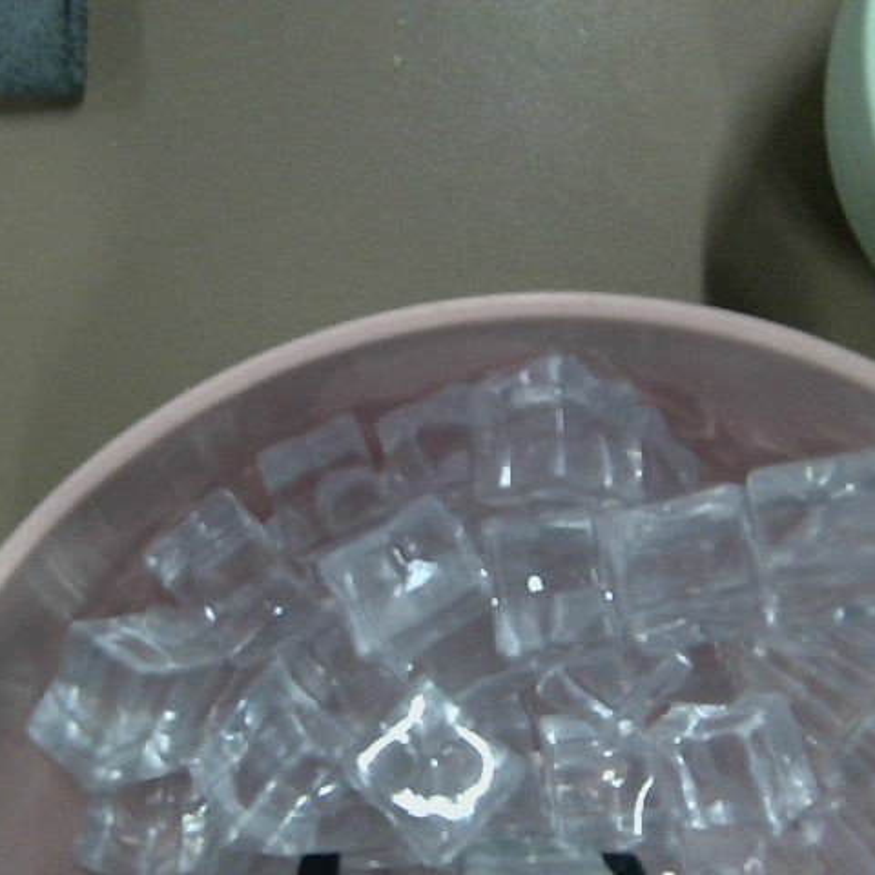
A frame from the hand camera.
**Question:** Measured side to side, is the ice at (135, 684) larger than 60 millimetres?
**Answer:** no

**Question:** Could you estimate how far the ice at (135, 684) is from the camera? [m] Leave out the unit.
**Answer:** 0.150

